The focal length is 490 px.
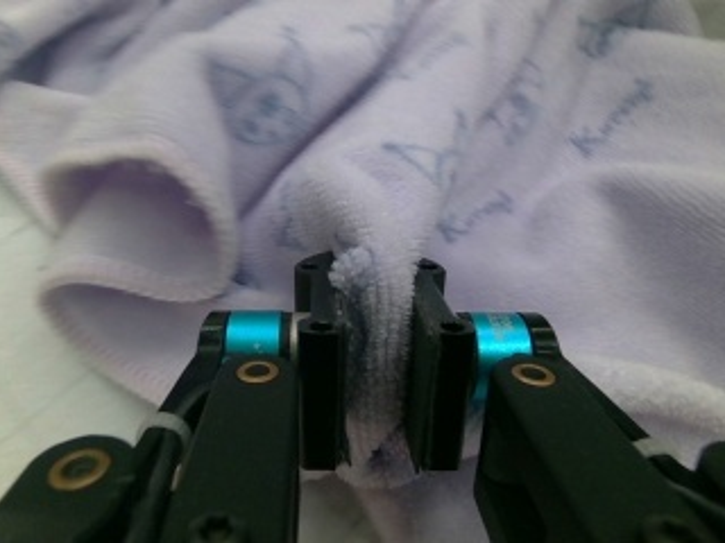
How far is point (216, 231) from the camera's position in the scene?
0.351 feet

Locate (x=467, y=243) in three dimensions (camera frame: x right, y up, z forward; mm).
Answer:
(27, 7, 132)

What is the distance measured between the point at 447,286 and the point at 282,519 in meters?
0.08

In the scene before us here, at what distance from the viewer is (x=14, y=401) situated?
0.11 m

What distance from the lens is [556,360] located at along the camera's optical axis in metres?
0.08

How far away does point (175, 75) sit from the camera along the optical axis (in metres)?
0.11

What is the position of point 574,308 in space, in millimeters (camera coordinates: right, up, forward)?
(49, -9, 119)

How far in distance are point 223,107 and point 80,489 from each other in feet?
0.31

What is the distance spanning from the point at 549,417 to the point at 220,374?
4.5 centimetres

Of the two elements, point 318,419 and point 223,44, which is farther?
point 223,44

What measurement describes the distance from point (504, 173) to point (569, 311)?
50 mm

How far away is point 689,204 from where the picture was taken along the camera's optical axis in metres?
0.12

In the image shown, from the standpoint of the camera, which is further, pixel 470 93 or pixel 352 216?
pixel 470 93

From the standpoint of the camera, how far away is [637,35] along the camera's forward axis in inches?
7.12

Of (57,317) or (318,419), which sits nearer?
(318,419)

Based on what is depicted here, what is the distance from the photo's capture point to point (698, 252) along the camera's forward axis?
0.387 feet

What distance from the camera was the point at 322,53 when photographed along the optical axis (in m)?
0.12

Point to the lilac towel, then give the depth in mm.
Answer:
(517, 145), 156 mm
